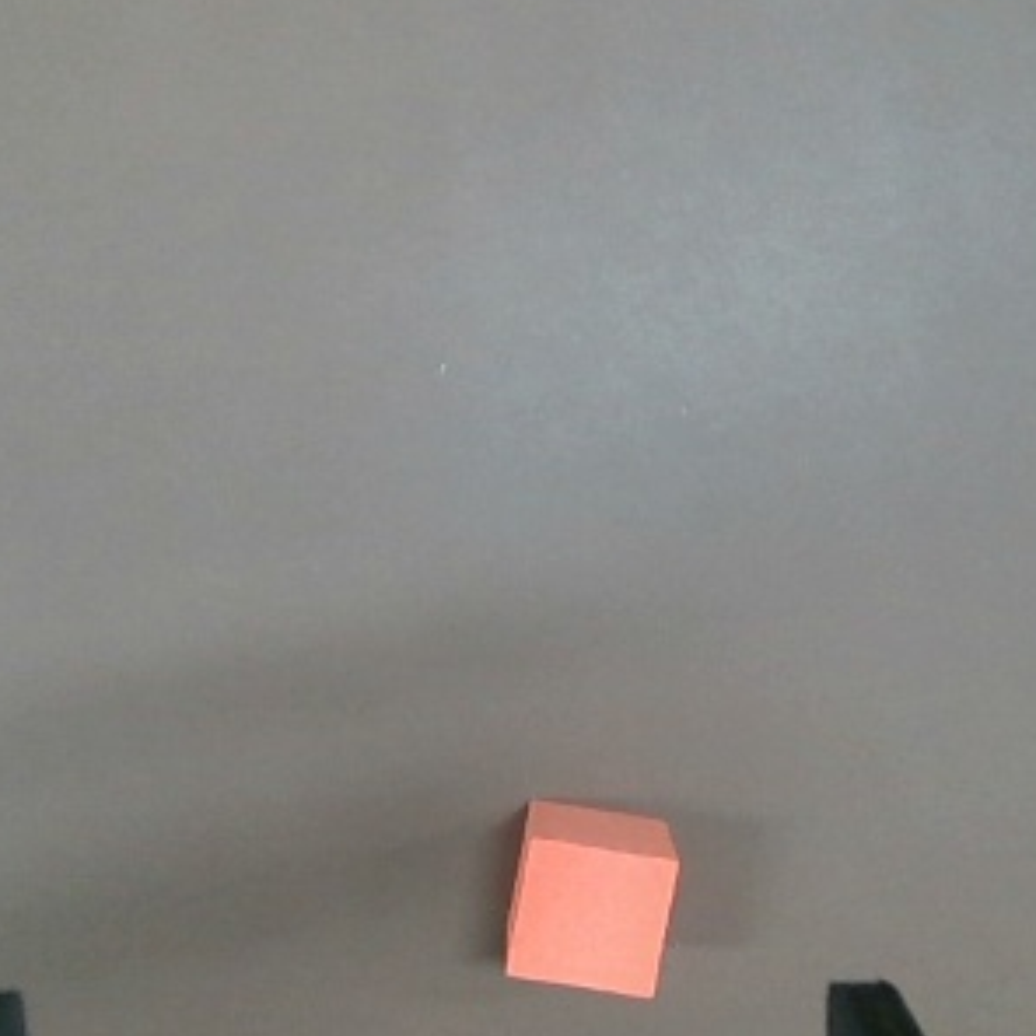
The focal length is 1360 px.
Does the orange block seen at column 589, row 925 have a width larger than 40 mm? yes
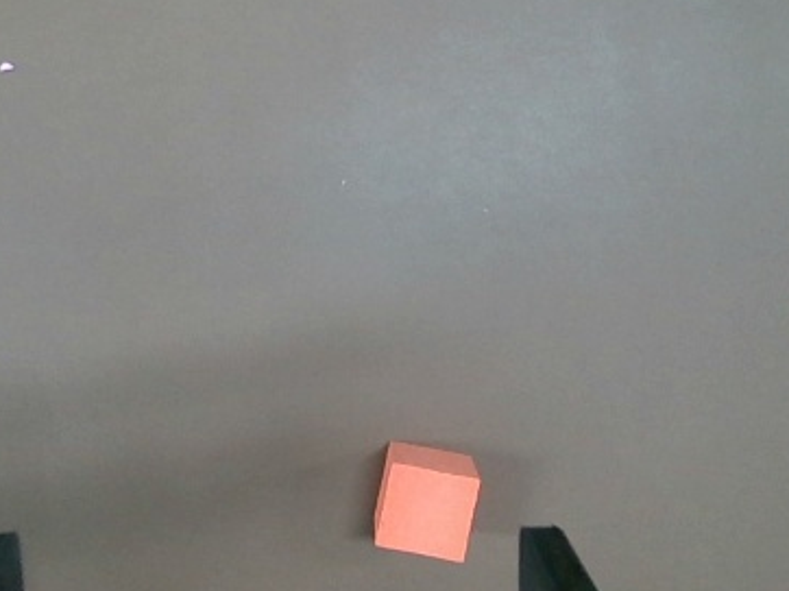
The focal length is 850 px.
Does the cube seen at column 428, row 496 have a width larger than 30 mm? yes
